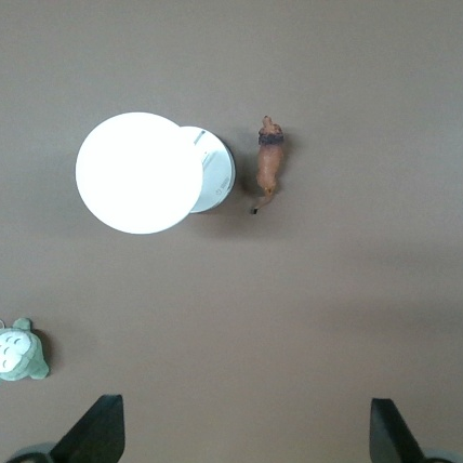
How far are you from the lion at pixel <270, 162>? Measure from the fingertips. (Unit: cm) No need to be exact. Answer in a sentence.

Measured at the fingertips, my distance to the lion at pixel <270, 162> is 43 centimetres.

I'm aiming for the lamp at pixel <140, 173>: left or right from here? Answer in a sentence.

With respect to the fingers, the lamp at pixel <140, 173> is located on the left.

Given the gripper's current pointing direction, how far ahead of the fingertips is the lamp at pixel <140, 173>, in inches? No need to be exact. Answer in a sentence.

Counting only the direction the gripper points, the lamp at pixel <140, 173> is ahead of the jaw tips by 9 inches.

